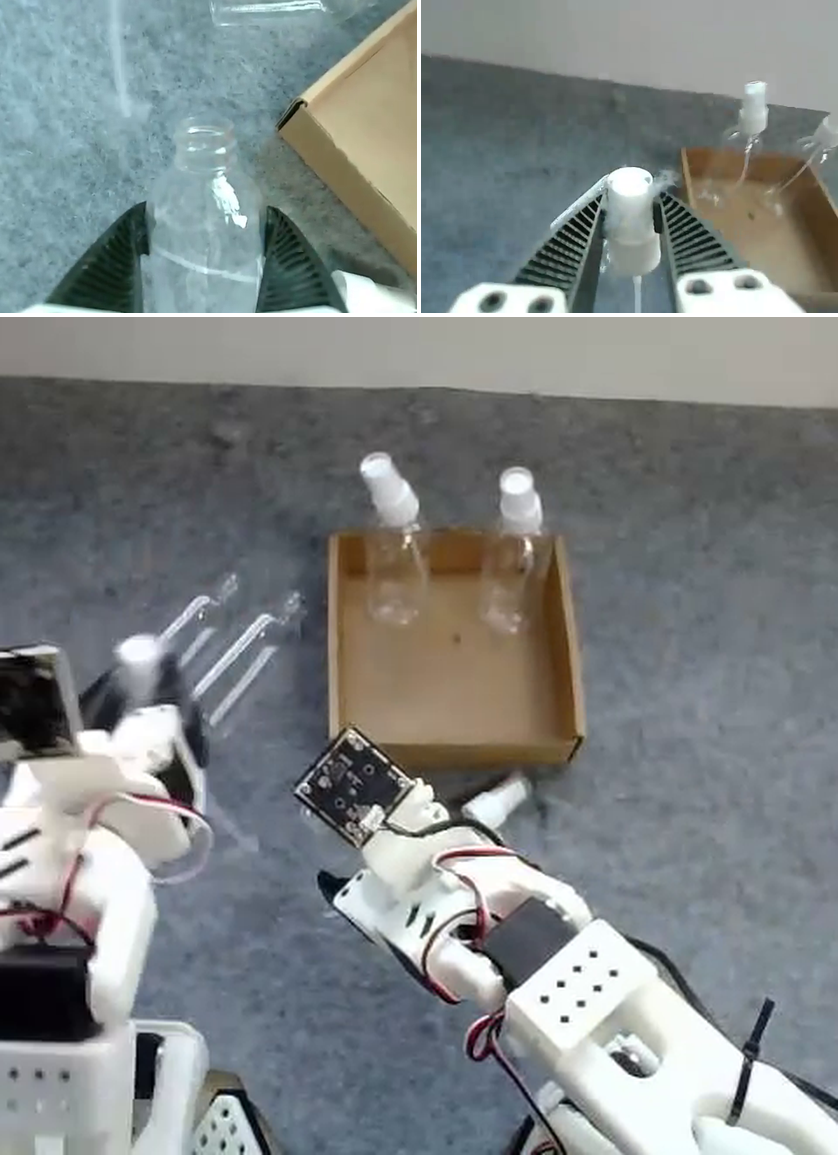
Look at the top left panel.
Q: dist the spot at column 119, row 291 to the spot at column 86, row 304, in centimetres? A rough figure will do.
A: 1 cm
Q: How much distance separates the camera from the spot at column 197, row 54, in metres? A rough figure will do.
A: 0.20 m
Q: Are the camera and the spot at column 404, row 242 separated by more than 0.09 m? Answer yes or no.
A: Yes
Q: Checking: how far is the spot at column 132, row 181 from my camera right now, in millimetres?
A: 179 mm
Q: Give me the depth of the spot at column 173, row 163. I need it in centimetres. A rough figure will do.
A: 18 cm
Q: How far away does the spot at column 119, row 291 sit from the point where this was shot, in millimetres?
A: 85 mm
